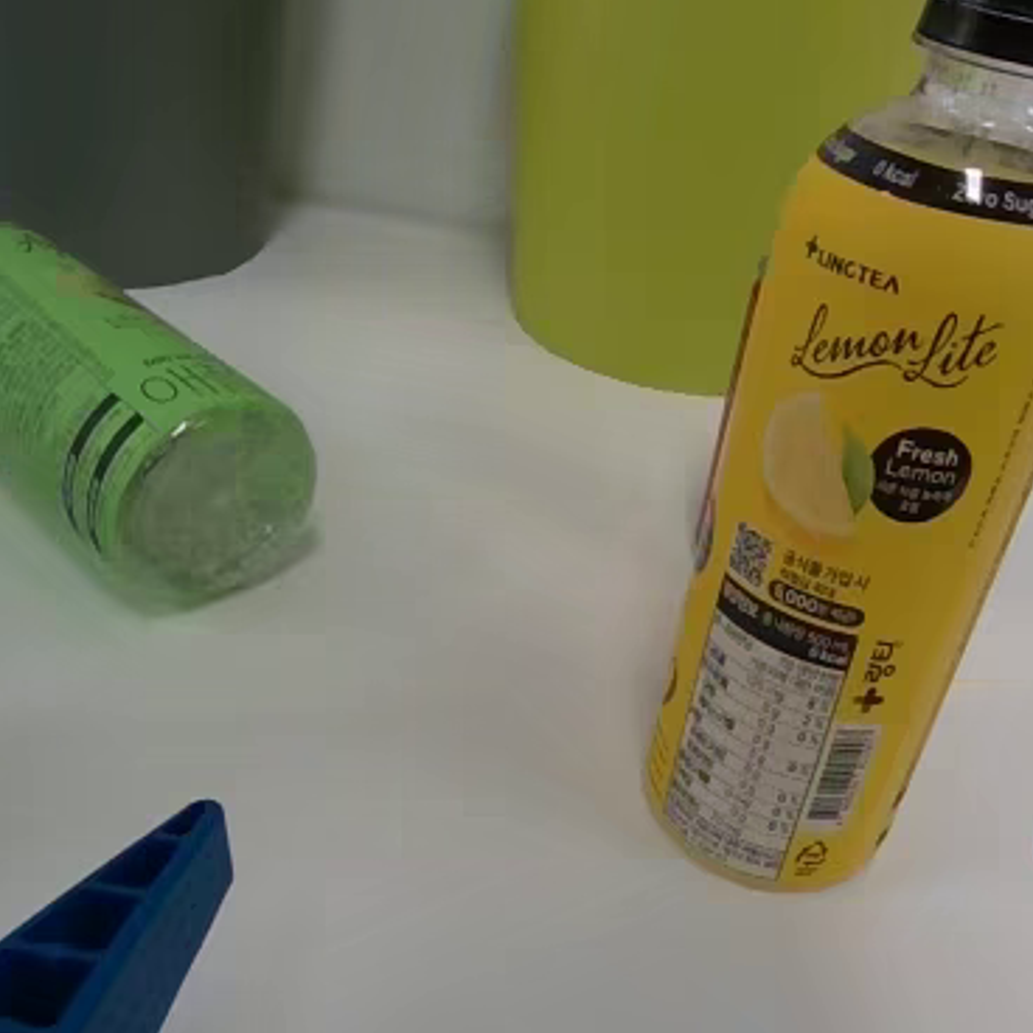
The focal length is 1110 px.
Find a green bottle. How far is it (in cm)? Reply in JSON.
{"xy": [136, 430], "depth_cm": 28.0}
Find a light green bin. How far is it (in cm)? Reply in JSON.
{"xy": [708, 51], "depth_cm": 40.5}
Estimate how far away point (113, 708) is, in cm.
27.6
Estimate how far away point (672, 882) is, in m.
0.259
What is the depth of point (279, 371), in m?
0.444
